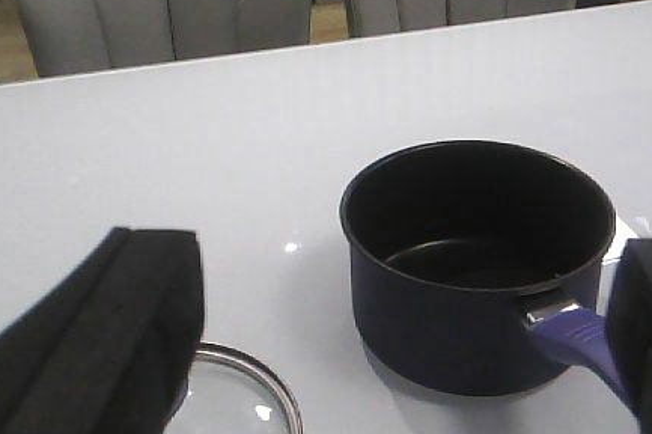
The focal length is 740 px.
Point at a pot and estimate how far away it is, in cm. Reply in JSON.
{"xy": [479, 240], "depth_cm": 55.3}
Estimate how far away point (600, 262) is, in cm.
41.3
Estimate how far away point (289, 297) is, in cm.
51.4
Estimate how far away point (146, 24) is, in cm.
133.4
